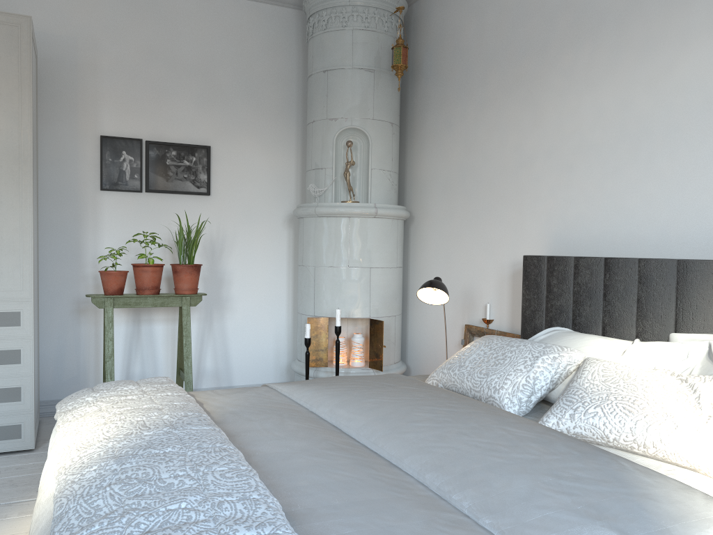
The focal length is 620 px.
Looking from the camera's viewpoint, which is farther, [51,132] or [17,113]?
[51,132]

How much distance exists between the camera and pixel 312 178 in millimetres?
4000

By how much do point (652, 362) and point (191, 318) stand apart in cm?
300

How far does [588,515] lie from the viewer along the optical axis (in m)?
1.18

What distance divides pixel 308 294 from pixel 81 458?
2.61 metres

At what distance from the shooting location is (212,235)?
4.21 metres

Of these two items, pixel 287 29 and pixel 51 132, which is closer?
pixel 51 132

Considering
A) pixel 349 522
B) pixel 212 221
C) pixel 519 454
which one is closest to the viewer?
pixel 349 522

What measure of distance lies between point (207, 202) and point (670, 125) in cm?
285

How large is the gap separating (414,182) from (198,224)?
4.83 feet

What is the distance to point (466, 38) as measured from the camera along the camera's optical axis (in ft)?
12.0

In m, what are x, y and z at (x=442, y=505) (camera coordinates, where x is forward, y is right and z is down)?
(1.27, 0.18, 0.46)

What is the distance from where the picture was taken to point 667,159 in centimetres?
244

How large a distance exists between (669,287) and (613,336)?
1.06 ft

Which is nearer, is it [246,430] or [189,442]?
[189,442]

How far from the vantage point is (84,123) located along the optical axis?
151 inches

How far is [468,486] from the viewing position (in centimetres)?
128

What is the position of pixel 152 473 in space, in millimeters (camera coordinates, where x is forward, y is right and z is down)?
(1239, -409, 390)

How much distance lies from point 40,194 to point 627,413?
350 cm

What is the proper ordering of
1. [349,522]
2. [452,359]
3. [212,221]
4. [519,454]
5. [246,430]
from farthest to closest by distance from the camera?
[212,221], [452,359], [246,430], [519,454], [349,522]

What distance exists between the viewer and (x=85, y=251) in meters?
3.88

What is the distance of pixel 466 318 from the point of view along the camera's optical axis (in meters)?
3.69

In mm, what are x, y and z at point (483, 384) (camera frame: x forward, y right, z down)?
(2077, 427, 357)
